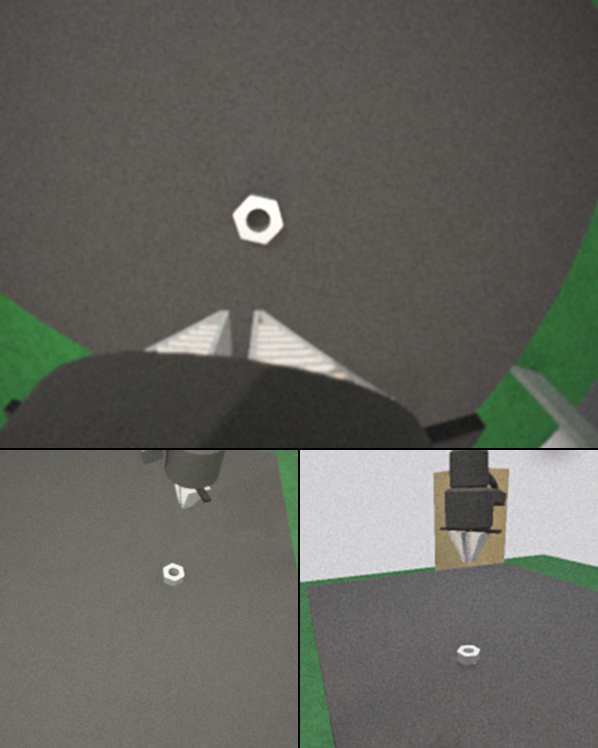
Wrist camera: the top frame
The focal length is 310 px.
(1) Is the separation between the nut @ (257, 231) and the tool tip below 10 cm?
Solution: No
